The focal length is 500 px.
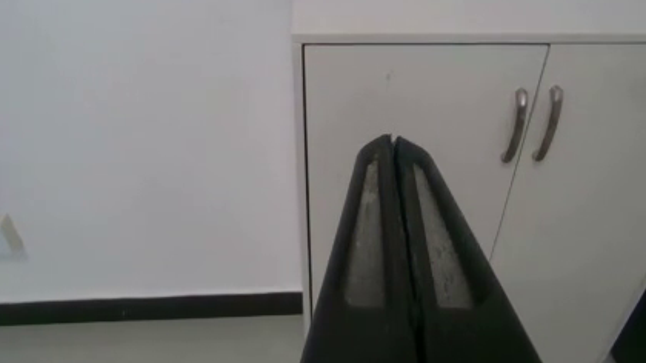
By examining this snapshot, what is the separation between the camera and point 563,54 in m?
0.509

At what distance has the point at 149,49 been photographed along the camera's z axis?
78.9cm

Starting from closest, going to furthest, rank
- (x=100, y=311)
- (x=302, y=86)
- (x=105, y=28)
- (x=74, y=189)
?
1. (x=302, y=86)
2. (x=105, y=28)
3. (x=74, y=189)
4. (x=100, y=311)

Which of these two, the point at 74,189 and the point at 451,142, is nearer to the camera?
the point at 451,142

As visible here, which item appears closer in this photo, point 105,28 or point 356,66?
point 356,66

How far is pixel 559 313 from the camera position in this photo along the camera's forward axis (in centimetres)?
78.1

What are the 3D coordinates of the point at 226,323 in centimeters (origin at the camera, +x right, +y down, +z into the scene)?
(-21.5, 32.1, 115.7)

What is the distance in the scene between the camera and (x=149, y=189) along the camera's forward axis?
3.135ft

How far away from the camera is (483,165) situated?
0.588 meters

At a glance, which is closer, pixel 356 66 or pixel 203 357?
pixel 356 66

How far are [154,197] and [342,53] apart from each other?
0.606 meters

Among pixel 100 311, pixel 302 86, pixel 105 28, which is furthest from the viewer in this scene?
pixel 100 311

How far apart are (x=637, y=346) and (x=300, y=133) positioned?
899 millimetres

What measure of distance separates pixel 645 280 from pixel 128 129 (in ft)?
2.825

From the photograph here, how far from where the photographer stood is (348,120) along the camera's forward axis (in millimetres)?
529

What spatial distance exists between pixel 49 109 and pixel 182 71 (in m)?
0.232

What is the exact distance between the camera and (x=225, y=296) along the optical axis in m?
1.130

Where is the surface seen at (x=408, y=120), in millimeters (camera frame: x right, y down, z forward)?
(92, -65, 538)

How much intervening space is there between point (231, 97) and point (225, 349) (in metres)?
0.578

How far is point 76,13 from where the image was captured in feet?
2.469

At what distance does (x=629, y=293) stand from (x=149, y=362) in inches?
36.86

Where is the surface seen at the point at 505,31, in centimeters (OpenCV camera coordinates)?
(18.1, -14.9, 49.1)

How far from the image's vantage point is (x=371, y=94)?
51.4 centimetres
